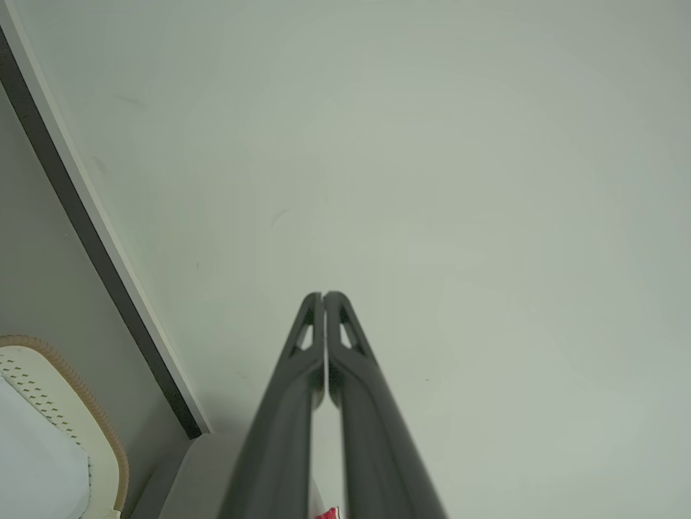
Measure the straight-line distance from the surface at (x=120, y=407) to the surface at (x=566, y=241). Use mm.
878 millimetres
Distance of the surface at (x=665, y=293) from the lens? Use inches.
Its depth is about 25.8 inches.
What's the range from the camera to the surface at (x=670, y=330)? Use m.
Estimated at 0.689 metres.
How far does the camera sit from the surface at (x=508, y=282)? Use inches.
Its depth is about 25.6 inches.
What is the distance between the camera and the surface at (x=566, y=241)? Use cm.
Around 61.4 centimetres.
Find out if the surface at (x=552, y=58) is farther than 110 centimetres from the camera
No
